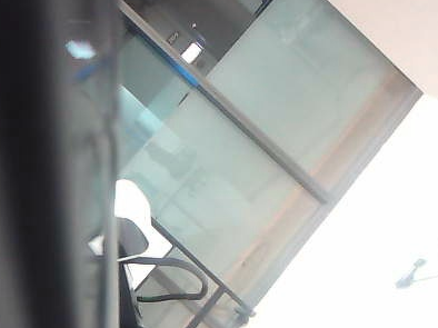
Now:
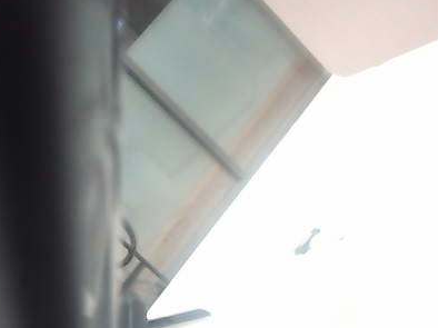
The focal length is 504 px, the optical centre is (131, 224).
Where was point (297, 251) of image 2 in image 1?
[398, 285]
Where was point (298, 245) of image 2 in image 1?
[400, 278]
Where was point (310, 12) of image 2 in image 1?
[406, 34]
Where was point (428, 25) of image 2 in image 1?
out of view
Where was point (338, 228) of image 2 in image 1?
out of view
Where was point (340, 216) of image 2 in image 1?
out of view
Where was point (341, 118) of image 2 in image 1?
out of view
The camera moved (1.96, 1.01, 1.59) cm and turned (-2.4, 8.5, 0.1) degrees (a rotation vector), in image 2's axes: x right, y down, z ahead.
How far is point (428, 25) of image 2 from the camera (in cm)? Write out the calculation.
Same point in image 1: out of view, so can't triangulate
Depth: about 76.0 cm
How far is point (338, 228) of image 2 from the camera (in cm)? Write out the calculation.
Same point in image 1: out of view, so can't triangulate
Depth: about 64.6 cm
